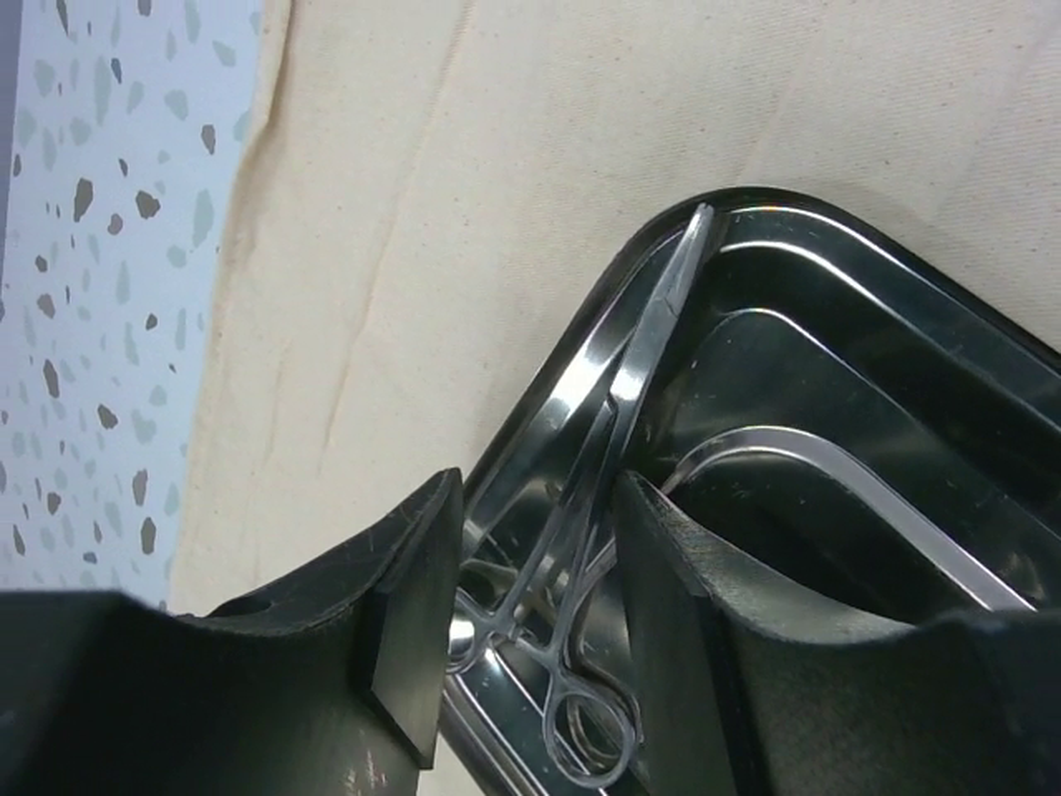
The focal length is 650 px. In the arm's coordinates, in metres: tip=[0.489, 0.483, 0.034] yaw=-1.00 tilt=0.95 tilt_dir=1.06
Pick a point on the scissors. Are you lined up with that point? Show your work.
Scissors: pixel (576, 514)
Where the gripper would land, going straight down: (559, 480)
Error right in the image: about 0.004 m
Error up in the image: about -0.007 m
Image right, in the arm's axes = (cos(yaw), sin(yaw)) = (cos(-1.00), sin(-1.00)) = (0.540, -0.841)
Image up, in the arm's axes = (-sin(yaw), cos(yaw)) = (0.841, 0.540)
Move = error right * image right + error up * image up = 0.004 * (0.540, -0.841) + (-0.007) * (0.841, 0.540) = (-0.004, -0.007) m
Goal = tip + move = (0.489, 0.483) + (-0.004, -0.007) = (0.485, 0.476) m
Length of the move = sqrt((-0.004)^2 + (-0.007)^2) = 0.008 m
Lined up (within 0.02 m)? 0.008 < 0.02, so yes
